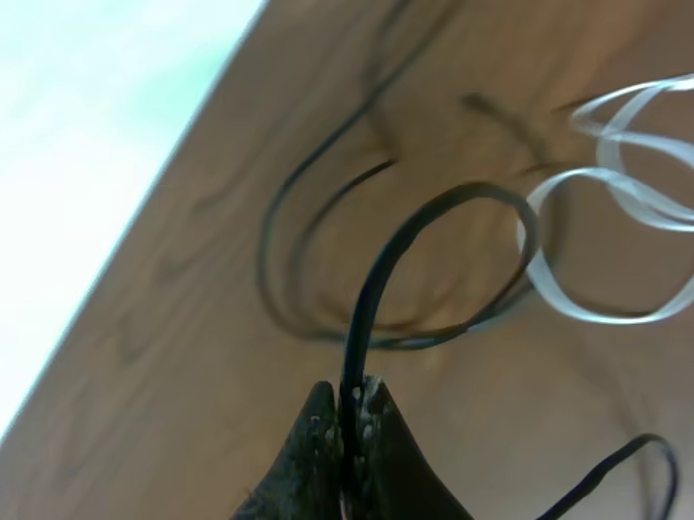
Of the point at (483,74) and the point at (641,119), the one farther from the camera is the point at (483,74).
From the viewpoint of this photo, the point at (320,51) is 45.3 centimetres away.
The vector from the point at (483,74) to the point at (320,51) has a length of 16.1 centimetres.
